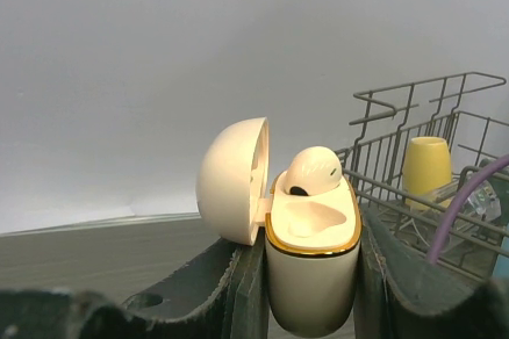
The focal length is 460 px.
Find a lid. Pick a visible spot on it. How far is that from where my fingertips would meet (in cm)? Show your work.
Where the fingertips would meet: at (311, 215), depth: about 14.9 cm
Lid: at (231, 180), depth: about 9.9 cm
Forward = object depth - fingertip depth = 9.9 - 14.9 = -5.0 cm
Right of the fingertips: about -1.6 cm
Down from the fingertips: about -1.4 cm
Straight-line distance = sqrt(forward^2 + right^2 + down^2) = sqrt((-5.0)^2 + (-1.6)^2 + (-1.4)^2) = 5.4 cm
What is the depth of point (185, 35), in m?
0.634
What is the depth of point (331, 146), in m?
0.808
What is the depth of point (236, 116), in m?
0.710
